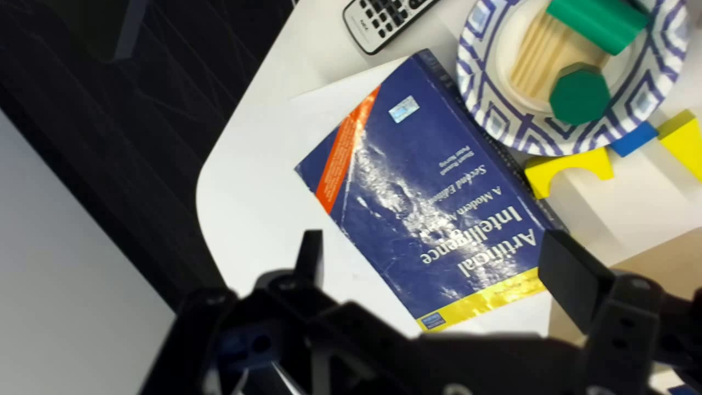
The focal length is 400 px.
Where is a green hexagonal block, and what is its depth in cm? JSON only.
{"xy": [580, 97], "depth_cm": 28.8}
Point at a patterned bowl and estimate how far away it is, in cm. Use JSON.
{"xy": [493, 123], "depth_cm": 33.4}
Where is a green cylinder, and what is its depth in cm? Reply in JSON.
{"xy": [600, 25], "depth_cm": 28.2}
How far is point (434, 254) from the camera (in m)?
0.409
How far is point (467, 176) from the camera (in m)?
0.358
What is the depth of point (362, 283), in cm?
52.6
